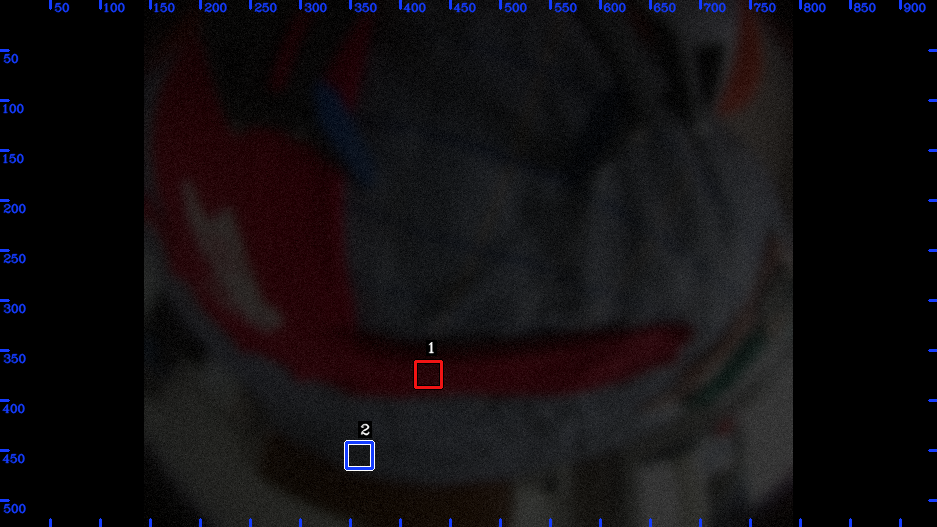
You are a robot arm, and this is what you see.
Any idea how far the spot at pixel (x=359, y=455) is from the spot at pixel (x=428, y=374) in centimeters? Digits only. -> 114.8
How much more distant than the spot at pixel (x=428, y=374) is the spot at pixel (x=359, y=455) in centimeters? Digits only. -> 61.2
